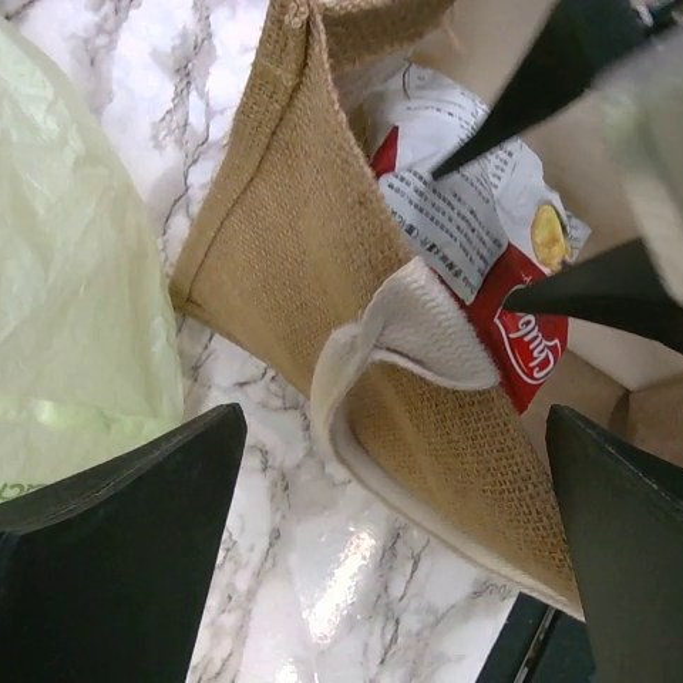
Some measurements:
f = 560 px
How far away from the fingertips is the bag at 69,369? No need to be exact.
Around 7 inches
